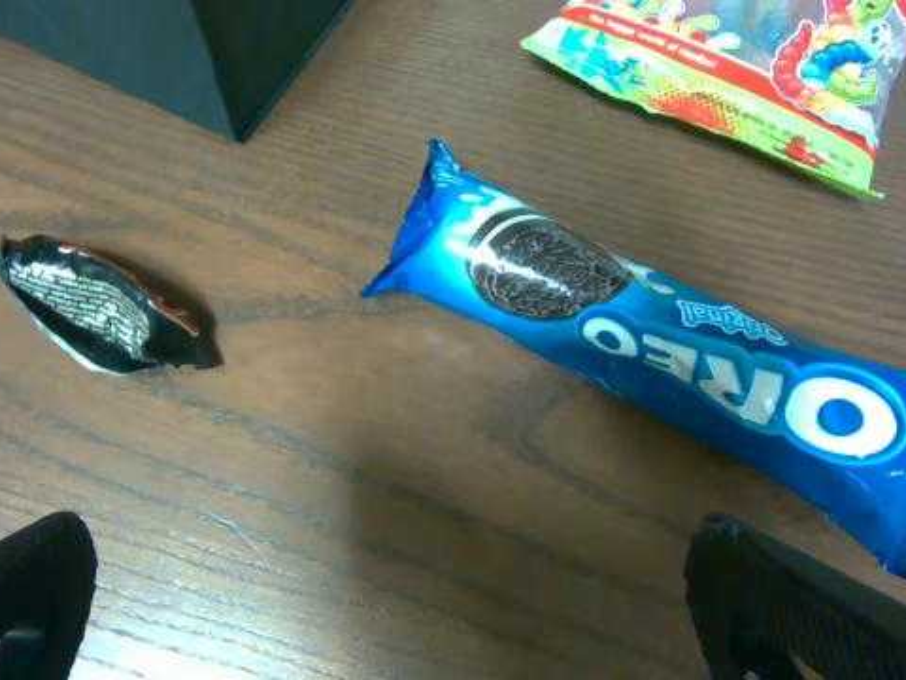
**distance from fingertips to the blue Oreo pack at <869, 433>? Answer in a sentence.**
The blue Oreo pack at <869, 433> is located 145 mm from the end effector's fingertips.

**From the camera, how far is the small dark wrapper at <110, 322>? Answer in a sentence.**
The picture puts the small dark wrapper at <110, 322> at a depth of 190 mm.

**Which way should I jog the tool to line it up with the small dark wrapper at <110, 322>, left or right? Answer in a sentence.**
With the gripper as reference, the small dark wrapper at <110, 322> sits to the left.

